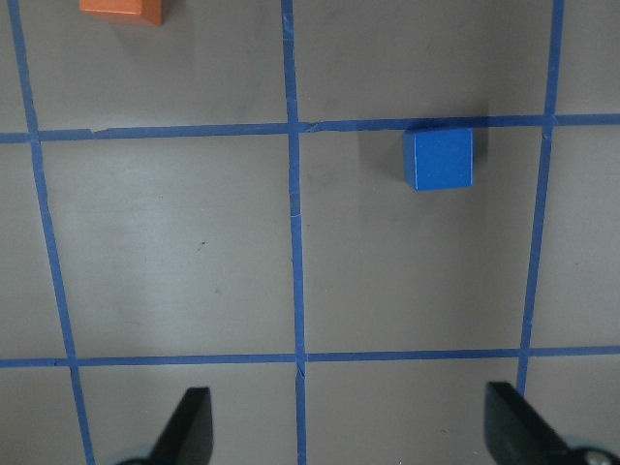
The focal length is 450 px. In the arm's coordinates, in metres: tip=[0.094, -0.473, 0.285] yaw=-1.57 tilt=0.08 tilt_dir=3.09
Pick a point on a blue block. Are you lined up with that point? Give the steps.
Blue block: at (438, 157)
Spot straight below the gripper: (327, 237)
Gap right in the image ~ 0.093 m
Gap up in the image ~ 0.077 m
Image right, in the arm's axes = (cos(yaw), sin(yaw)) = (cos(-1.57), sin(-1.57)) = (0.001, -1.000)
Image up, in the arm's axes = (-sin(yaw), cos(yaw)) = (1.000, 0.001)
Move = gap right * image right + gap up * image up = 0.093 * (0.001, -1.000) + 0.077 * (1.000, 0.001) = (0.077, -0.093) m
Goal = tip + move = (0.094, -0.473) + (0.077, -0.093) = (0.171, -0.566) m
Distance to move = sqrt(0.077**2 + (-0.093)**2) = 0.121 m
Lined up (within 0.02 m)? 0.121 >= 0.02, so no
